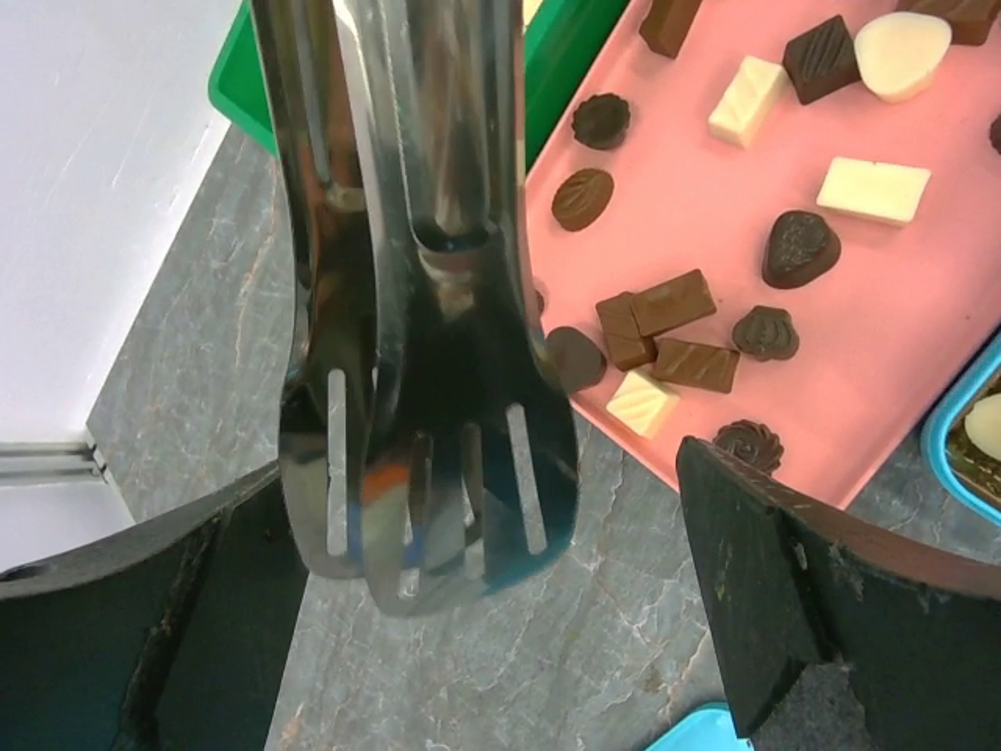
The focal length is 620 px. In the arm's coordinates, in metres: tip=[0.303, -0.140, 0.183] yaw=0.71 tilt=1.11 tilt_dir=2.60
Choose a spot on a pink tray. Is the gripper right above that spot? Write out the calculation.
Pink tray: pixel (895, 319)
Going straight down, the gripper lands at: (502, 454)
Error right in the image ≈ 0.084 m
Error up in the image ≈ 0.055 m
Image right, in the arm's axes = (cos(yaw), sin(yaw)) = (cos(0.71), sin(0.71)) = (0.758, 0.652)
Image up, in the arm's axes = (-sin(yaw), cos(yaw)) = (-0.652, 0.758)
Move = error right × image right + error up × image up = 0.084 × (0.758, 0.652) + 0.055 × (-0.652, 0.758) = (0.028, 0.096) m
New position = tip + move = (0.303, -0.140) + (0.028, 0.096) = (0.331, -0.044) m
Length of the move = √(0.028² + 0.096²) = 0.100 m
Lined up (within 0.02 m)? 0.100 ≥ 0.02, so no
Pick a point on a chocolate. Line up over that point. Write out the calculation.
Chocolate: pixel (818, 61)
Going straight down, the gripper lands at: (502, 454)
Error right in the image ≈ 0.065 m
Error up in the image ≈ 0.169 m
Image right, in the arm's axes = (cos(yaw), sin(yaw)) = (cos(0.71), sin(0.71)) = (0.758, 0.652)
Image up, in the arm's axes = (-sin(yaw), cos(yaw)) = (-0.652, 0.758)
Move = error right × image right + error up × image up = 0.065 × (0.758, 0.652) + 0.169 × (-0.652, 0.758) = (-0.061, 0.170) m
New position = tip + move = (0.303, -0.140) + (-0.061, 0.170) = (0.242, 0.030) m
Length of the move = √((-0.061)² + 0.170²) = 0.181 m
Lined up before moving (within 0.02 m)? 0.181 ≥ 0.02, so no
